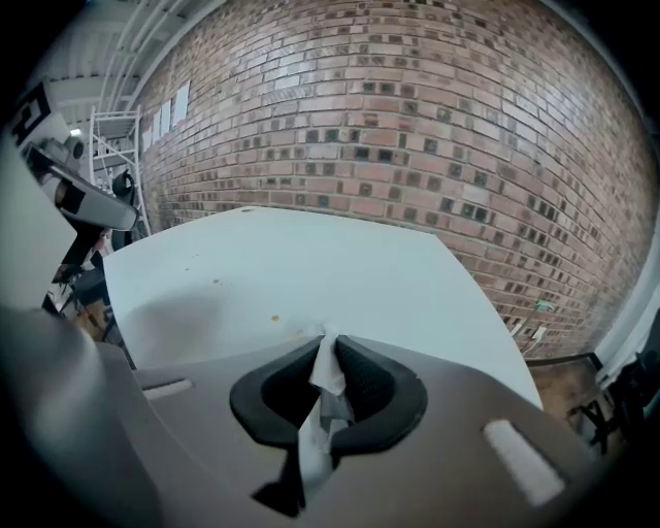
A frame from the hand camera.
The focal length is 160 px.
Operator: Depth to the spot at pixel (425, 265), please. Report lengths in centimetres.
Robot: 26.9 cm
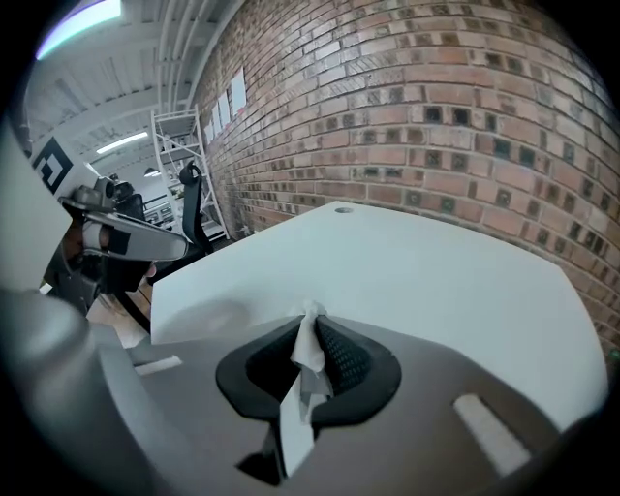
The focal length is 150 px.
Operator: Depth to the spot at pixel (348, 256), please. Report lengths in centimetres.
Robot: 24.1 cm
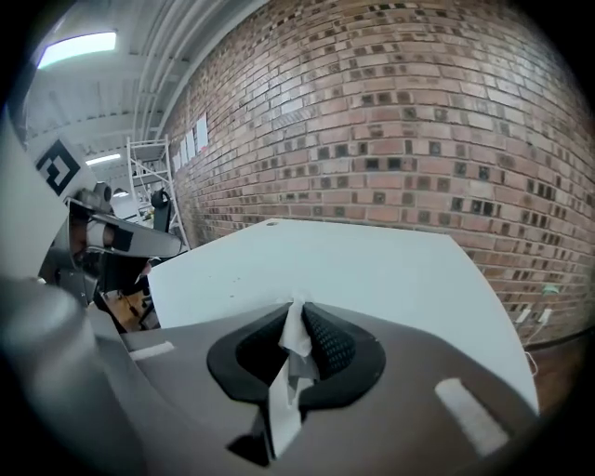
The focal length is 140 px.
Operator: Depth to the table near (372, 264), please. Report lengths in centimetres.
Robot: 27.6 cm
